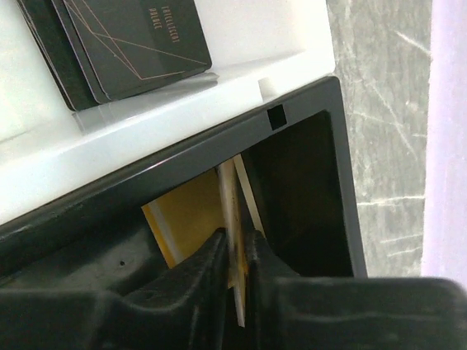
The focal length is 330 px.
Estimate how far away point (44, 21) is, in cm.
11.9
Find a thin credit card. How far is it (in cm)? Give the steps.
Location: (142, 44)
Edges: (84, 50), (197, 16)
Apparent span = sqrt((197 - 84)^2 + (50 - 16)^2) = 118 px
Physical span ≈ 5.1 cm
Distance from the camera = focal length * physical span / apparent span = 330 * 5.1 / 118 = 14.3 cm
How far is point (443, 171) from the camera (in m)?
0.359
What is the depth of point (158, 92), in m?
0.125
